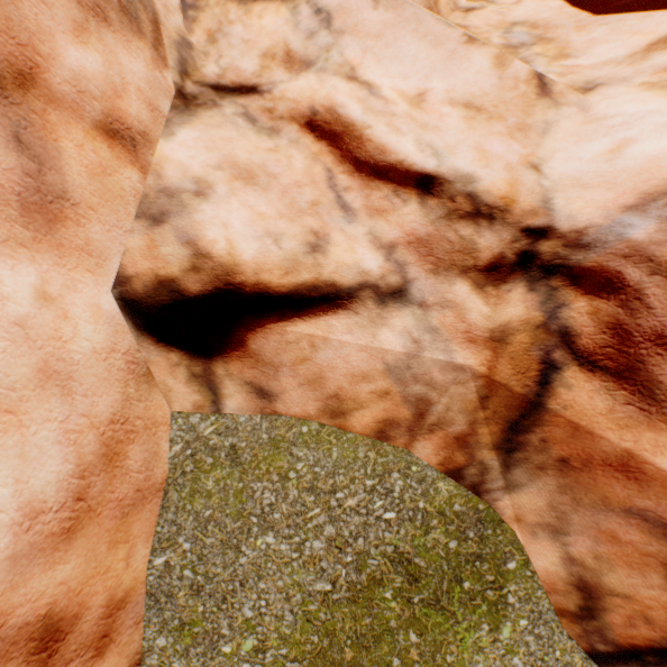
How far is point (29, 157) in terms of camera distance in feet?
8.35

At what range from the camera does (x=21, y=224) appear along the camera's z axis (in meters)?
2.40

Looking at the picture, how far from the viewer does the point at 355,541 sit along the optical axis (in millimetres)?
2731

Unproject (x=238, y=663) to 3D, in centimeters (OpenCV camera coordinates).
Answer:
(-69, 242, 260)

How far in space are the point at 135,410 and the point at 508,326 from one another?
2.93 metres

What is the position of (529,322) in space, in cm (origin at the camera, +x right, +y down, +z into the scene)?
(147, -8, 265)

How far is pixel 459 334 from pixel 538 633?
96.5 inches

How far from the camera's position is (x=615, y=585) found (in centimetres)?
252

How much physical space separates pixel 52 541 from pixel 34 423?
0.70 metres

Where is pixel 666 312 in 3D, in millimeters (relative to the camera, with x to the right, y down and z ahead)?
(2242, -138, 2364)

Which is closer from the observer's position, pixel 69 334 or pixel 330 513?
pixel 69 334

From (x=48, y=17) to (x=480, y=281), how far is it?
13.2ft

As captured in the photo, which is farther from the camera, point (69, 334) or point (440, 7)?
point (440, 7)

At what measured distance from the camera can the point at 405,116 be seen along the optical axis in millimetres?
3677

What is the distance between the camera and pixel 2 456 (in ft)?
6.64

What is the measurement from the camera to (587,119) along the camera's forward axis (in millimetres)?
3296

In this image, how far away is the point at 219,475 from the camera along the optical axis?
2846mm

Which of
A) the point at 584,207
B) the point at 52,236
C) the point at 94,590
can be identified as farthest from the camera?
the point at 584,207

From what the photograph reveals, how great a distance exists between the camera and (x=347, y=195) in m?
3.47

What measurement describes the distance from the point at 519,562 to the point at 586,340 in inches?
71.8

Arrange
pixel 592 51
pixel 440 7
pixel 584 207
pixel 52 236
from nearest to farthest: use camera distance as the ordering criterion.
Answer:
1. pixel 52 236
2. pixel 584 207
3. pixel 592 51
4. pixel 440 7

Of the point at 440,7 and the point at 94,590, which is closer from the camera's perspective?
the point at 94,590

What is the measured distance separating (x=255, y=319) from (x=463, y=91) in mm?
3149
